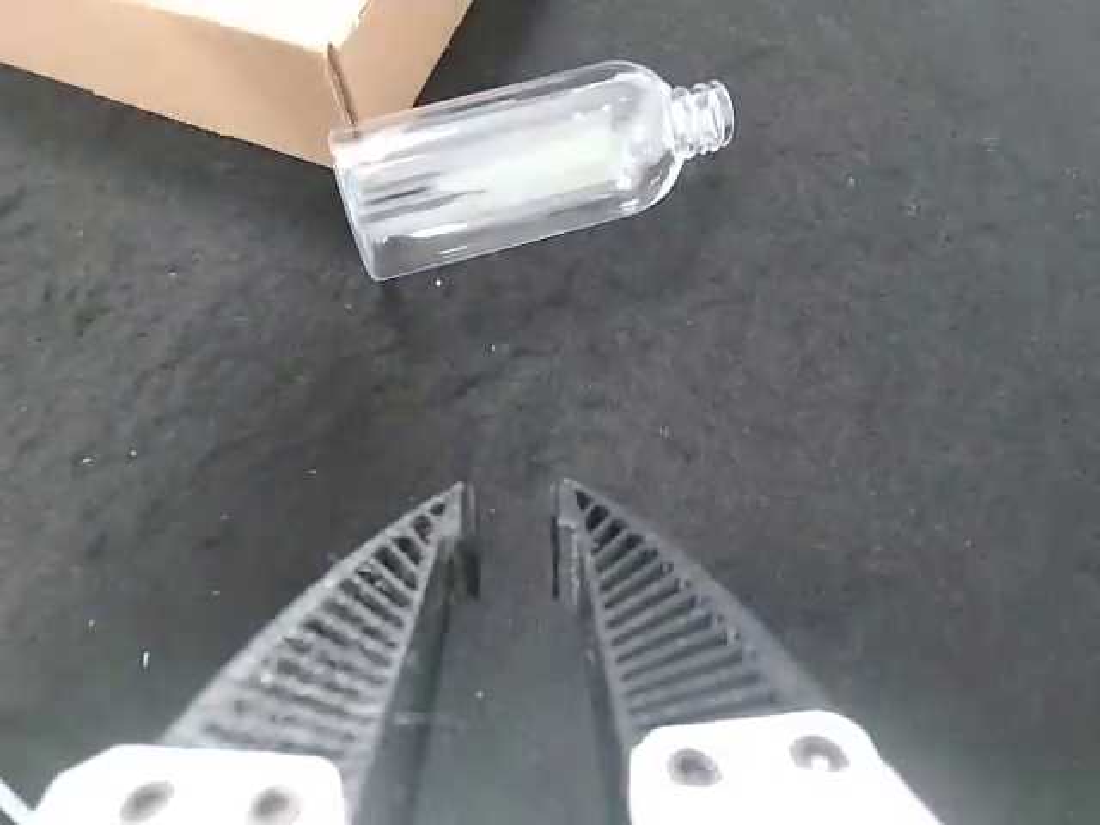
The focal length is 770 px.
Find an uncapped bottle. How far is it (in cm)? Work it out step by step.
Position in the image: (516, 162)
Edge pixels: (346, 207), (733, 111)
Apparent size = √((733 - 346)² + (207 - 111)²) = 399 px
Physical size ≈ 11.1 cm
Distance from the camera = focal length · physical size / apparent size = 770 · 11.1 / 399 = 21.4 cm
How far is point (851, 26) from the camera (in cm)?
26.8
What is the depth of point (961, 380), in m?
0.217
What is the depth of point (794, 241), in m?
0.235
